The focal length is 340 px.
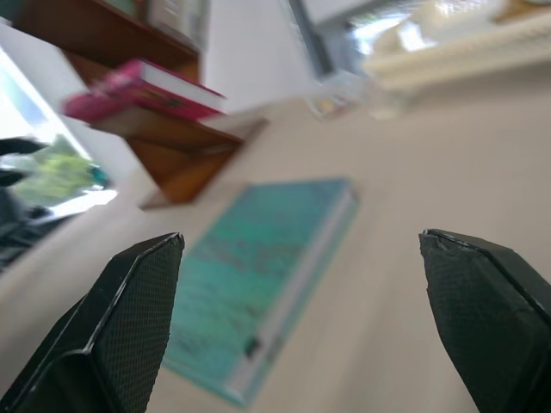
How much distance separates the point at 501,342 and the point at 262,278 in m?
0.252

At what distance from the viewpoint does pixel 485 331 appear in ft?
0.226

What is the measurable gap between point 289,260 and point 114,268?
9.64 inches

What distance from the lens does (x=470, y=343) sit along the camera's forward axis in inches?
2.90

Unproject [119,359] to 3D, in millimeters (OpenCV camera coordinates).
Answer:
(-28, 28, 62)

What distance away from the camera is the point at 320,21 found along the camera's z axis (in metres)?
0.833

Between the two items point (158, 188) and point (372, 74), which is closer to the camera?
point (372, 74)

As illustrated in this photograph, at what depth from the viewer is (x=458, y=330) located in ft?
0.259

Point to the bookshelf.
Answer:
(172, 145)

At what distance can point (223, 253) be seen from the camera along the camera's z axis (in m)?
0.373

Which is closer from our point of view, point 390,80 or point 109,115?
point 390,80

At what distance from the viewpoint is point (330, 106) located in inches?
23.44

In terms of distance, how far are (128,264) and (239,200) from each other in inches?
15.27

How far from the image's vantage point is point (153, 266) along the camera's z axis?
79mm

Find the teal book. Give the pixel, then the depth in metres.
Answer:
(257, 275), 0.313 metres

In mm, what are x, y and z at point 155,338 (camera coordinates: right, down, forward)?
(-26, 30, 77)

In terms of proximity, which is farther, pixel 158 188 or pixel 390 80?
pixel 158 188

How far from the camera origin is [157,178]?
27.51 inches
